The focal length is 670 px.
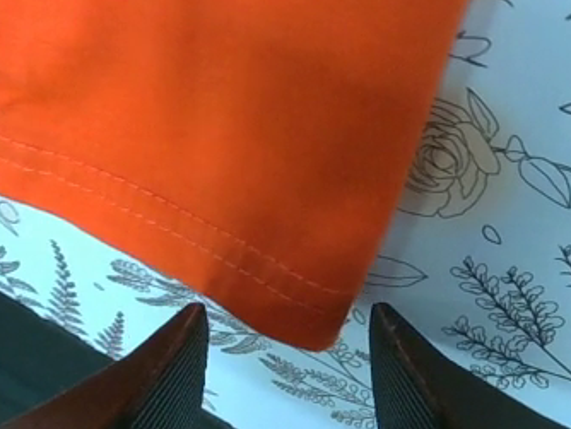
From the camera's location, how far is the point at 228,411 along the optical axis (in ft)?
0.654

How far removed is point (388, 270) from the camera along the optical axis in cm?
14.5

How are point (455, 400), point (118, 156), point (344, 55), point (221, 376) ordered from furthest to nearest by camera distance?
point (221, 376), point (118, 156), point (344, 55), point (455, 400)

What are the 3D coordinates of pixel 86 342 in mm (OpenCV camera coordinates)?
(-63, 41, 213)

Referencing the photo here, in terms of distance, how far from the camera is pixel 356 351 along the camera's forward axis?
163mm

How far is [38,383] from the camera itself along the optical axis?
0.795 feet

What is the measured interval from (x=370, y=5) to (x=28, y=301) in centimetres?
15.5

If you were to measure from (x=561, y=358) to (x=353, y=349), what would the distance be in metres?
0.048

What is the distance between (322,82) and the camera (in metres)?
0.119

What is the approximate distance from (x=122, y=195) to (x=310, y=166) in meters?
0.047

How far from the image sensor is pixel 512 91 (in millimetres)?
113

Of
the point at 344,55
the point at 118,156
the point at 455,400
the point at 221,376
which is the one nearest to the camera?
the point at 455,400

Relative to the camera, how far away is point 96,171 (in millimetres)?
150

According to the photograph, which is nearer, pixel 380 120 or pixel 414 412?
pixel 414 412

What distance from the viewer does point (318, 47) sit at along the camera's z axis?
0.381 ft

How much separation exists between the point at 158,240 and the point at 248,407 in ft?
0.224

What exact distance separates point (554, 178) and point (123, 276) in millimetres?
117

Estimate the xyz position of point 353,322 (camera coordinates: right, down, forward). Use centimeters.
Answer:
(1.6, 2.5, 15.8)

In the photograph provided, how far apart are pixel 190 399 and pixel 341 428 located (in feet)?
0.240

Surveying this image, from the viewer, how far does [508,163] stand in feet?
0.394

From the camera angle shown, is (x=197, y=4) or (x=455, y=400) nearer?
(x=455, y=400)

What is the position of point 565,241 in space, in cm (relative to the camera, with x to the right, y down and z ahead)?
(5.2, 0.5, 12.3)

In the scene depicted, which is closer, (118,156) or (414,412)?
(414,412)
